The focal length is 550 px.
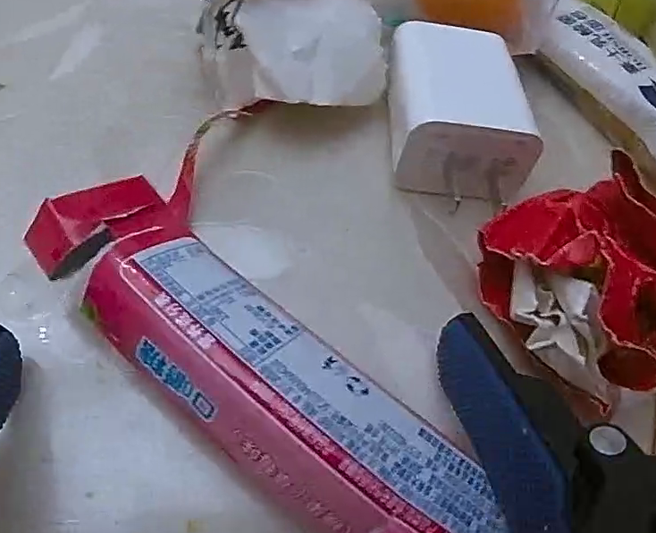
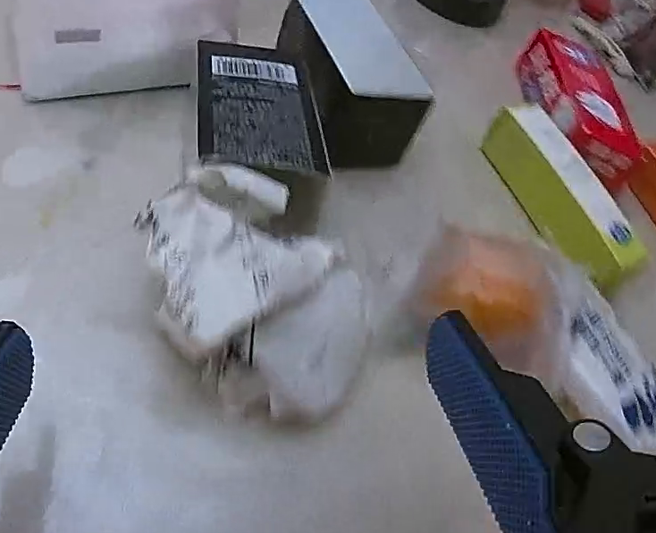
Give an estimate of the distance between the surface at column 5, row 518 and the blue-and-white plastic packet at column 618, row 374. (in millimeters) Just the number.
200

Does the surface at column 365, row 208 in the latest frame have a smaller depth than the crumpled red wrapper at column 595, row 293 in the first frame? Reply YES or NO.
NO.

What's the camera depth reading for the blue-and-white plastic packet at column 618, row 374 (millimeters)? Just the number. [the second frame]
182

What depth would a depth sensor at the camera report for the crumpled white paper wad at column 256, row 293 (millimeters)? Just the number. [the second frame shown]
128

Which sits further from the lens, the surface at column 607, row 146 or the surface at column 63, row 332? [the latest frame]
surface at column 607, row 146

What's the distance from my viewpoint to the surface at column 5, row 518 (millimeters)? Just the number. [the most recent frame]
112

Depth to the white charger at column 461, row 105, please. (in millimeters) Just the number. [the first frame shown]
130

